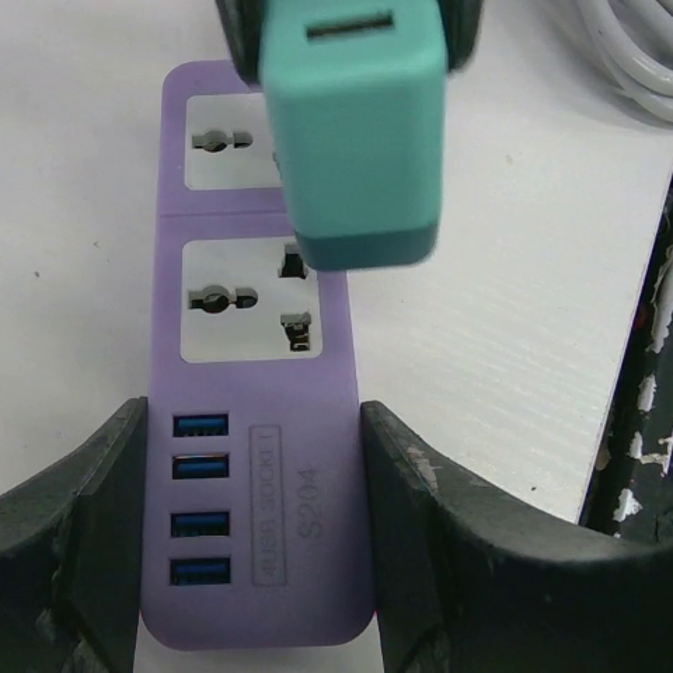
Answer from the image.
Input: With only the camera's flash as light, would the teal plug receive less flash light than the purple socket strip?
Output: No.
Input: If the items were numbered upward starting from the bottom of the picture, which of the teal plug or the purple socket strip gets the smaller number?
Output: The purple socket strip.
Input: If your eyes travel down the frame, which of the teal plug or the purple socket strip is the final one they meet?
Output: The purple socket strip.
